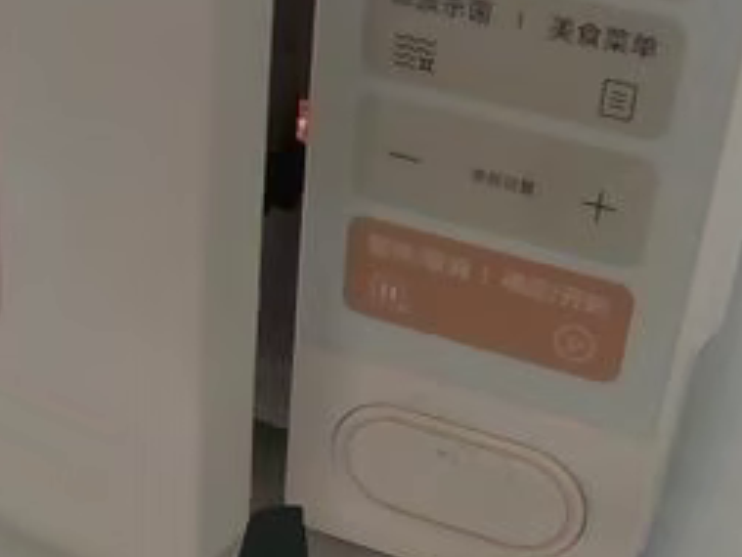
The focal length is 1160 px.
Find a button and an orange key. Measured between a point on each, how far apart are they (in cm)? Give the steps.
Button: at (456, 479), depth: about 24.8 cm
Orange key: at (488, 303), depth: about 22.8 cm
Offset across the image: about 4.1 cm
Depth offset = 24.8 - 22.8 = 2.0 cm
Total distance = sqrt(offset across the image^2 + depth offset^2) = sqrt(4.1^2 + 2.0^2) = 4.6 cm
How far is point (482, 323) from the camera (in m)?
0.230
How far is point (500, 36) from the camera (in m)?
0.206
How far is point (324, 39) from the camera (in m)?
0.217
